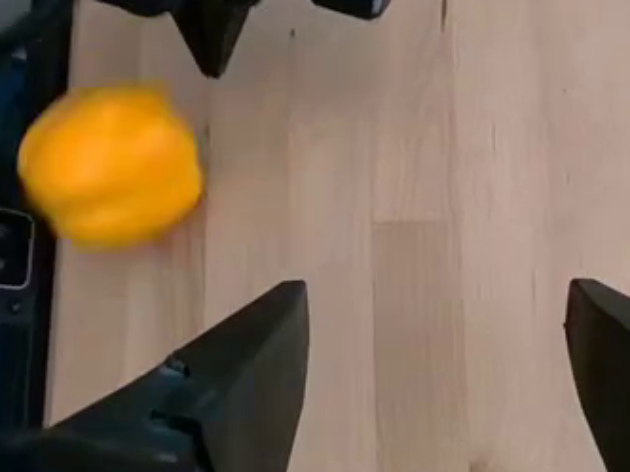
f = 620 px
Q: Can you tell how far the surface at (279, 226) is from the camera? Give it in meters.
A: 0.344
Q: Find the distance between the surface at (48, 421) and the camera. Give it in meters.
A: 0.362
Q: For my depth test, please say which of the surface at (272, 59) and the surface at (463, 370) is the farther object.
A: surface at (272, 59)
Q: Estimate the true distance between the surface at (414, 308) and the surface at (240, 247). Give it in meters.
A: 0.102
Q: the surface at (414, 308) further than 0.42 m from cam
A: no
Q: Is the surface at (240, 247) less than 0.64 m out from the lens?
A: yes
